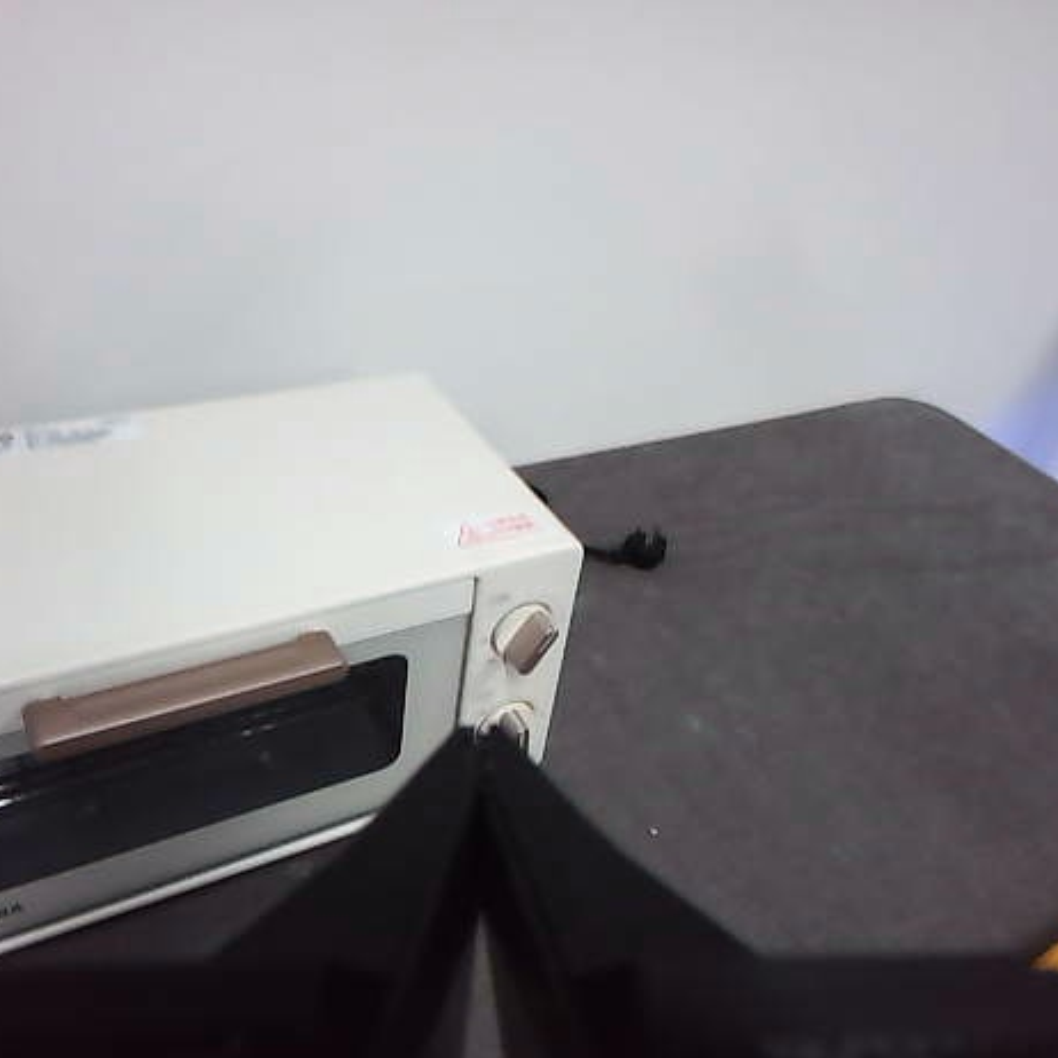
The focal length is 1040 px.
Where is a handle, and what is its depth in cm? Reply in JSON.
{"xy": [65, 727], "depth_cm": 42.5}
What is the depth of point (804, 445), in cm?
106.6
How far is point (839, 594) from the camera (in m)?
0.867
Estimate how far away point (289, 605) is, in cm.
47.7
